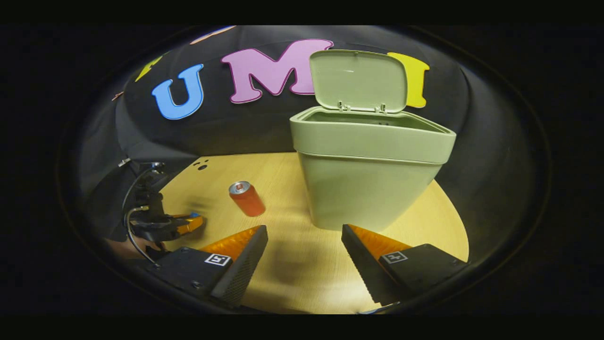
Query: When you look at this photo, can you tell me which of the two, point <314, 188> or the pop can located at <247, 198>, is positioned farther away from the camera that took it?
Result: pop can located at <247, 198>
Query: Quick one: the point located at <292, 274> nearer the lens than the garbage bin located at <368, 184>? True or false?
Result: false
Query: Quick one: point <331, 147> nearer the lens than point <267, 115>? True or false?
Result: true
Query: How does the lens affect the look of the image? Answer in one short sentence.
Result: It is a wide fisheye view with dark, rounded edges.
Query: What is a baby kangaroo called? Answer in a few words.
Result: A joey
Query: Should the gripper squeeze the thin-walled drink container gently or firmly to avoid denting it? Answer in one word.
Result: Gently
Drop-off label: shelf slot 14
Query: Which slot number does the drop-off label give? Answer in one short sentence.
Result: The label gives slot 14.
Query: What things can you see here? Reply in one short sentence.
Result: There is a red can, a green bin with its lid up, a wooden table, colorful letters on a dark backdrop, and black and orange gripper fingers.
